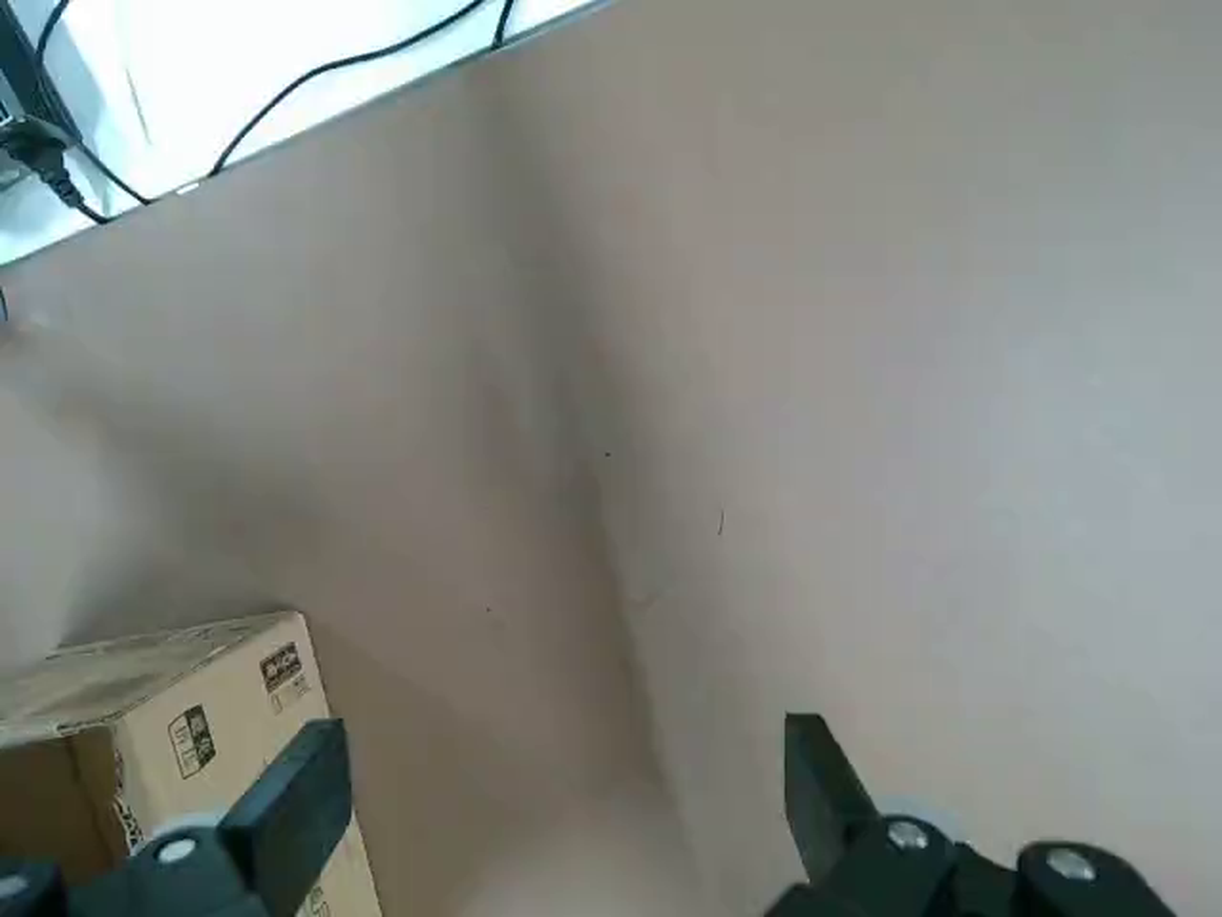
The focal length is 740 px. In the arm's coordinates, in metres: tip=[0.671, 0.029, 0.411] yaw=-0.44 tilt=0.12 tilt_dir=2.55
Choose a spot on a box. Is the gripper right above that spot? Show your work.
Box: pixel (182, 719)
Spot straight below the gripper: (665, 482)
Error right in the image ≈ -0.284 m
Error up in the image ≈ -0.126 m
Image right, in the arm's axes = (cos(yaw), sin(yaw)) = (cos(-0.44), sin(-0.44)) = (0.905, -0.426)
Image up, in the arm's axes = (-sin(yaw), cos(yaw)) = (0.426, 0.905)
Move = error right * image right + error up * image up = -0.284 * (0.905, -0.426) + (-0.126) * (0.426, 0.905) = (-0.311, 0.007) m
New position = tip + move = (0.671, 0.029) + (-0.311, 0.007) = (0.360, 0.036) m
Length of the move = sqrt((-0.311)^2 + 0.007^2) = 0.311 m
Lined up (within 0.02 m)? 0.311 >= 0.02, so no
